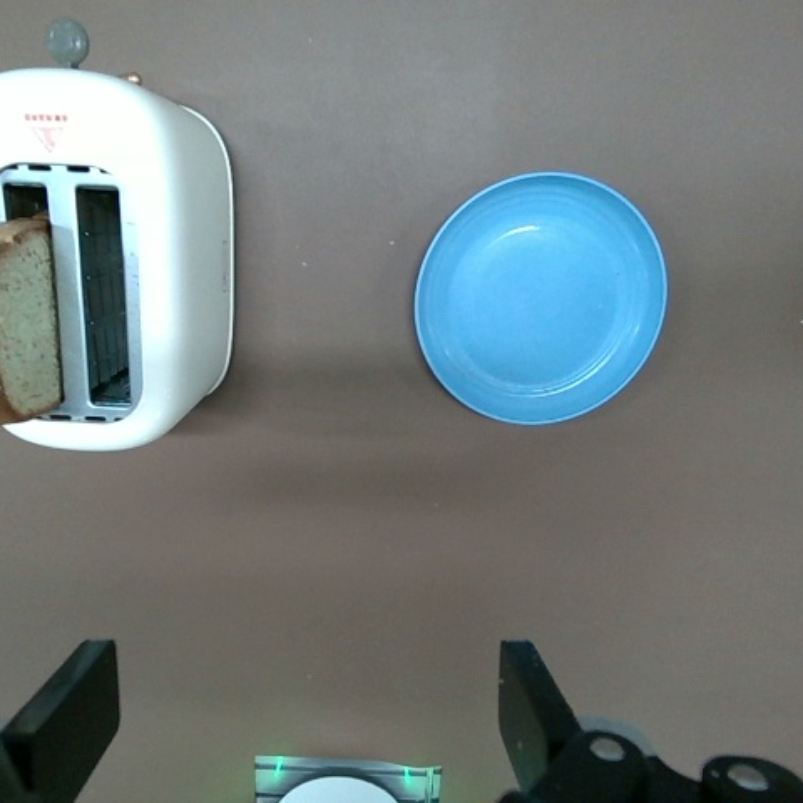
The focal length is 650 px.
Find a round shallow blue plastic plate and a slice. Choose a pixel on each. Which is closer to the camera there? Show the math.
Round shallow blue plastic plate: at (541, 283), depth ≈ 52.3 cm
Slice: at (2, 285), depth ≈ 32.5 cm
Depths: 32.5 < 52.3
Closer to the camera: slice
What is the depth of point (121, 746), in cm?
67.2
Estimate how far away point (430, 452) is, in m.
0.571
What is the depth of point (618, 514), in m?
0.584
